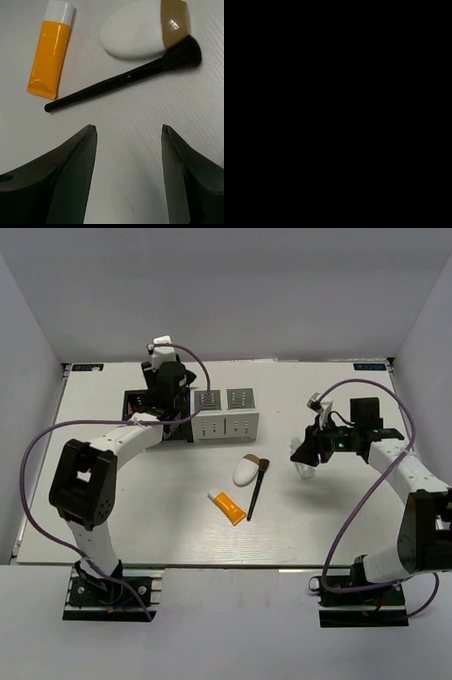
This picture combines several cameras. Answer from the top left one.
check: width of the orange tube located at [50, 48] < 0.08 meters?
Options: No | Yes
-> Yes
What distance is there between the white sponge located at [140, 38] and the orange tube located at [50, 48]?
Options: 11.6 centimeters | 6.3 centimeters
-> 11.6 centimeters
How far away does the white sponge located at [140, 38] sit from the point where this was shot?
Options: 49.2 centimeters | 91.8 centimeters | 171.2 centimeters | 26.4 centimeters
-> 26.4 centimeters
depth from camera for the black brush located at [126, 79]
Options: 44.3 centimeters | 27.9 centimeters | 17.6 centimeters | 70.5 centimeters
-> 27.9 centimeters
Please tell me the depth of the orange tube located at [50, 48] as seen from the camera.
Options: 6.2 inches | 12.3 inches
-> 12.3 inches
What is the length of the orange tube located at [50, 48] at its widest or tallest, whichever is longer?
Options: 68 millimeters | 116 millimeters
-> 116 millimeters
